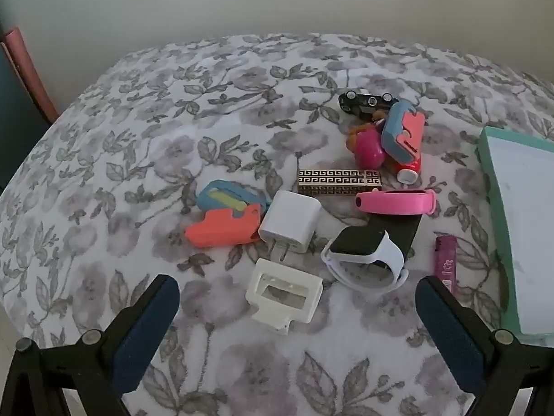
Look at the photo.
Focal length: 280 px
Could you work out how the purple lighter seen at x=447, y=259 must move to reach the gold patterned bar seen at x=339, y=183, in terms of the camera's left/right, up/down and forward/back? (in inches)
3.3 left; 2.6 up; 2.1 forward
For the white charger block seen at x=290, y=221 to end up at the purple lighter, does it shift right or left?
right
To land on the gold patterned bar, should the white smartwatch move up or down on screen?
up
Hey, can you tell me if the white charger block seen at x=290, y=221 is narrower than 2.5 inches? Yes or no?
yes
